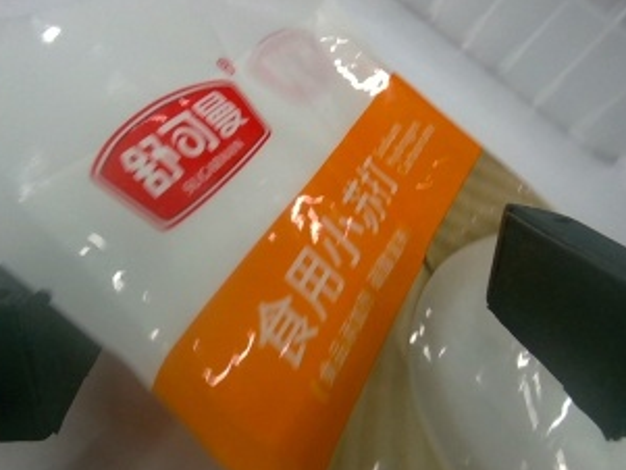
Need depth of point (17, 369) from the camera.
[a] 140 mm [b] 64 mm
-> [b]
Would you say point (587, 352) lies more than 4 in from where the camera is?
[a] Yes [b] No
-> [b]
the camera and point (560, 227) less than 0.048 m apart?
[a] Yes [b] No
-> [b]
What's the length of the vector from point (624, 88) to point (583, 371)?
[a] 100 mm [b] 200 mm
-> [b]
